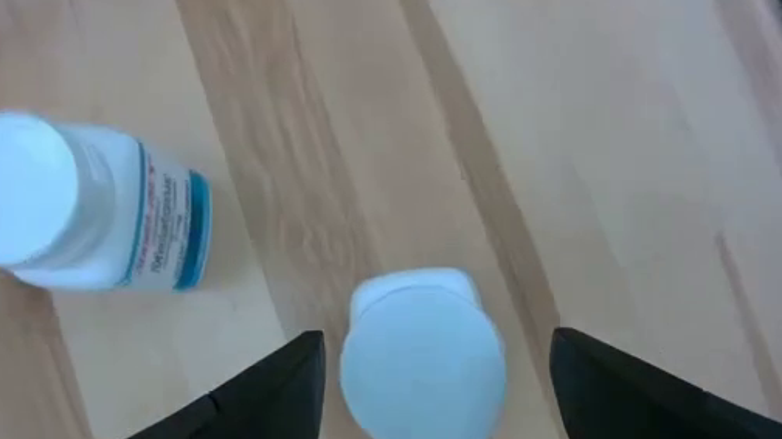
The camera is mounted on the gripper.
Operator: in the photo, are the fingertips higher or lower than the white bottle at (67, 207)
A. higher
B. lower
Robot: B.
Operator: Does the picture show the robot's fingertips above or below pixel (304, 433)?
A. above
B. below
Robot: A.
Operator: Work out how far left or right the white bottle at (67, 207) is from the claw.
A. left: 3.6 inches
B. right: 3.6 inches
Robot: A.
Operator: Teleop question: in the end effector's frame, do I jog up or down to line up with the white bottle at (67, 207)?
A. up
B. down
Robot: A.
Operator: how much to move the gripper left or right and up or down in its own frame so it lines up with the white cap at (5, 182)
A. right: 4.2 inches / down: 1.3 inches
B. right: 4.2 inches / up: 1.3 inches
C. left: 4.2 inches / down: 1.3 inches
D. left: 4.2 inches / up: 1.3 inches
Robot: D.
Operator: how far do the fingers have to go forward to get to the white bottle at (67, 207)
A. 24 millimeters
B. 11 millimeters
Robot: A.
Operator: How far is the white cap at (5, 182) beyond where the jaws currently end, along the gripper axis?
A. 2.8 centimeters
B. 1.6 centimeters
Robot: A.
